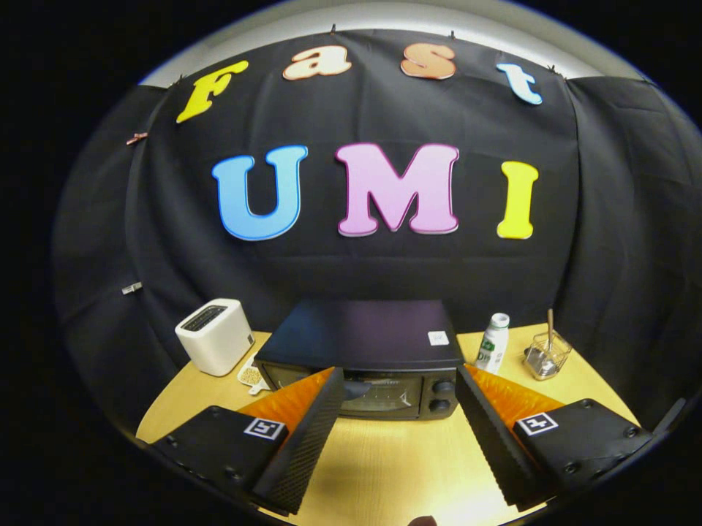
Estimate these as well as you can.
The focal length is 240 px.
pixel 388,318 depth from viewpoint ... 40.5 centimeters.
pixel 429,364 depth (from camera) ... 27.7 centimeters.
depth to pixel 274,356 ... 31.7 centimeters.
which farther the green label at 493,342 or pixel 422,392 ... The green label at 493,342.
farther from camera (the black toaster oven at 366,350 vs the white pop-up toaster at 214,336) ... The white pop-up toaster.
closer to viewer pixel 529,419 vs pixel 389,234 ... Pixel 529,419.
pixel 280,309 depth (from camera) ... 85.1 centimeters.
Distance (the black toaster oven at 366,350, the white pop-up toaster at 214,336) ... 40.5 centimeters.
